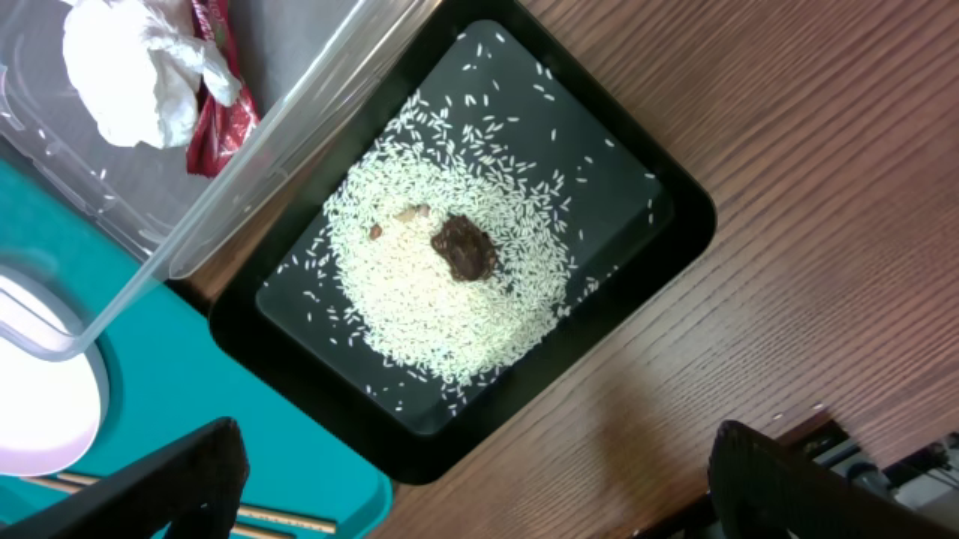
How far past the fingertips, in the pointing direction, is the black tray located at (411, 436)? Roughly is fine.
around 208 mm
If I wanted my jaws lined up with the black tray located at (411, 436), how far would I slide sideways? Roughly is fine.
50 mm to the left
